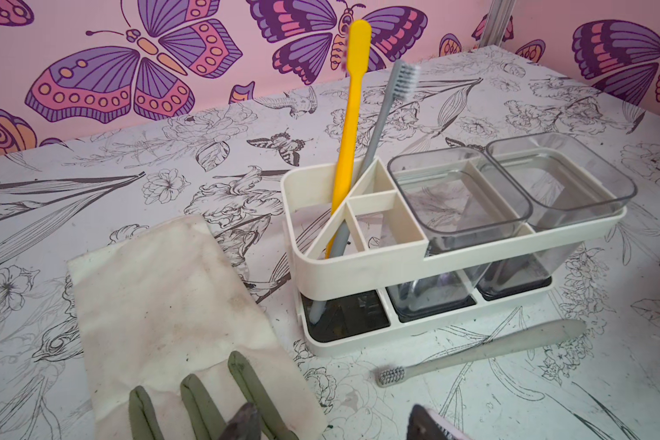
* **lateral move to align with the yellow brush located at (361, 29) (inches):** 0.6 to the right
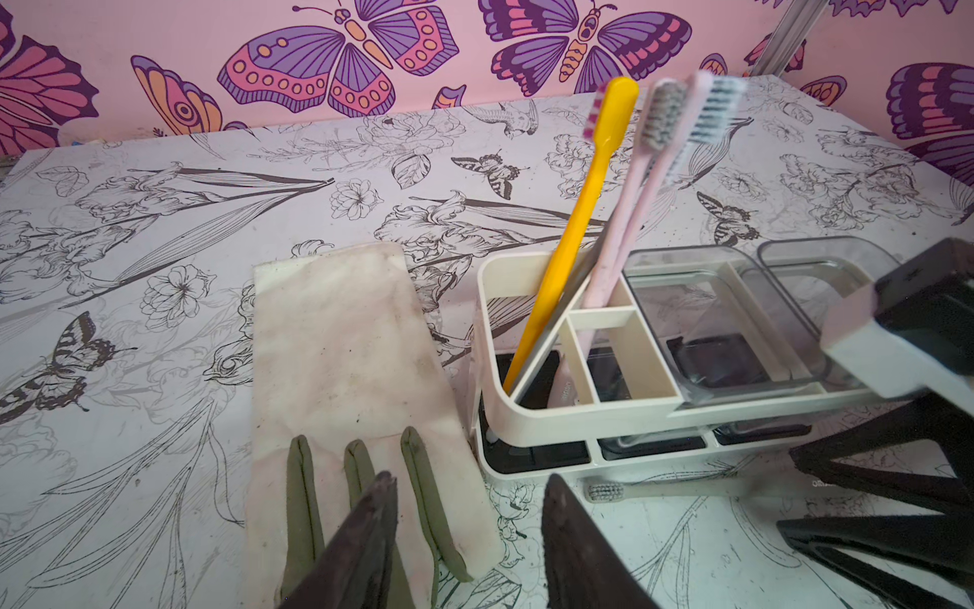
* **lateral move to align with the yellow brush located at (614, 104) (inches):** 2.0 to the right
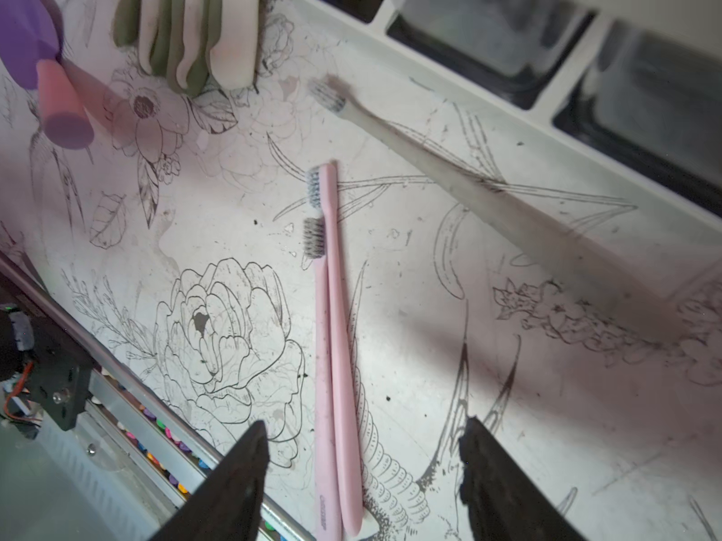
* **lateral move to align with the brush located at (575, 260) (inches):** 3.2 to the right
